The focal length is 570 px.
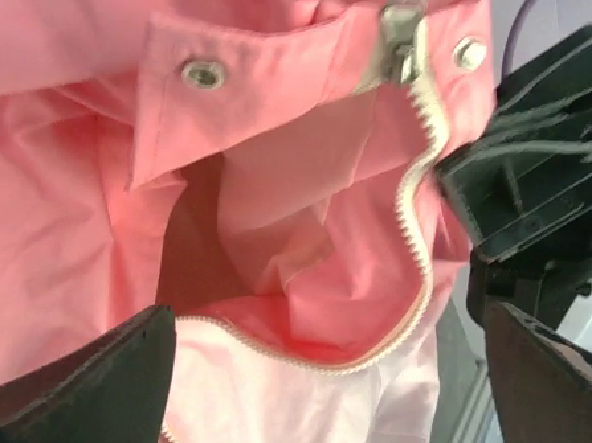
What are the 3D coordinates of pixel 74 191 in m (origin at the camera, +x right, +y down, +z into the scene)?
(-0.121, -0.016, 0.324)

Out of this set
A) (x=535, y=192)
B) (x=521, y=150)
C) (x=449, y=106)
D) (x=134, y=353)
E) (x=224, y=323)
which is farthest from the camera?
(x=224, y=323)

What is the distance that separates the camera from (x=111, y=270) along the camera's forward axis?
330 mm

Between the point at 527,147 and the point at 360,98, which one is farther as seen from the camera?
the point at 527,147

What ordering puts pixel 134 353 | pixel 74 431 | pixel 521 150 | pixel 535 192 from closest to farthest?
pixel 74 431
pixel 134 353
pixel 521 150
pixel 535 192

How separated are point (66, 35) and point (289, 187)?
0.321 ft

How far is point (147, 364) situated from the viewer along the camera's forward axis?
12.6 cm

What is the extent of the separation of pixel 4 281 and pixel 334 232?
166 mm

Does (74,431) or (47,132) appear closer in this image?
(74,431)

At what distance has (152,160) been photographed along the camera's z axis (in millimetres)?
172

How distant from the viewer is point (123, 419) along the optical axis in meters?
0.11

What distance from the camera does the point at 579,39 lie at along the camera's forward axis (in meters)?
0.25

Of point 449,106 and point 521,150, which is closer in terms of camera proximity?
point 449,106

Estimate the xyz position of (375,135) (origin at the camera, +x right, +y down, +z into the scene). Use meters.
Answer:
(0.026, -0.028, 0.186)

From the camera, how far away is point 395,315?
232 millimetres

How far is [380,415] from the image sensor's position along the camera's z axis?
52.3cm

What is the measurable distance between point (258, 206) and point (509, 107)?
11.5 cm

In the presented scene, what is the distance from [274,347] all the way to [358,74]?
153 mm

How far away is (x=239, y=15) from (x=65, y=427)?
112mm

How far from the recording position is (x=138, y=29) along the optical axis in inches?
6.67

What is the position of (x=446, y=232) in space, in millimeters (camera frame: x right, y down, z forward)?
(65, 5, 243)

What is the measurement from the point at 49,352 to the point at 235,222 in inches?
4.50

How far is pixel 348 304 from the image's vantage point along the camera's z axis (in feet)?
0.81
